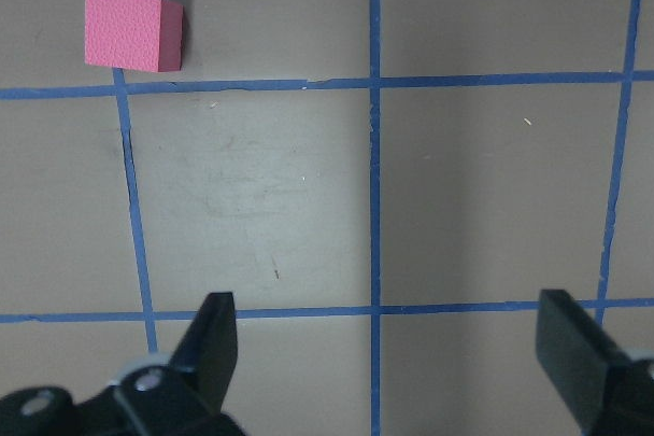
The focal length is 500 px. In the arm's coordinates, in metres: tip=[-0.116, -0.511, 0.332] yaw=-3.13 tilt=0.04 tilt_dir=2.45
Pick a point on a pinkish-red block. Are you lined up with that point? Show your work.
Pinkish-red block: pixel (131, 29)
Spot straight below the gripper: (358, 135)
Offset right in the image ≈ -0.183 m
Offset up in the image ≈ 0.099 m
Image right, in the arm's axes = (cos(yaw), sin(yaw)) = (cos(-3.13), sin(-3.13)) = (-1.000, -0.012)
Image up, in the arm's axes = (-sin(yaw), cos(yaw)) = (0.012, -1.000)
Move = offset right × image right + offset up × image up = -0.183 × (-1.000, -0.012) + 0.099 × (0.012, -1.000) = (0.184, -0.097) m
Goal = tip + move = (-0.116, -0.511) + (0.184, -0.097) = (0.068, -0.608) m
Distance to move = √(0.184² + (-0.097)²) = 0.208 m
Lined up (within 0.02 m)? 0.208 ≥ 0.02, so no
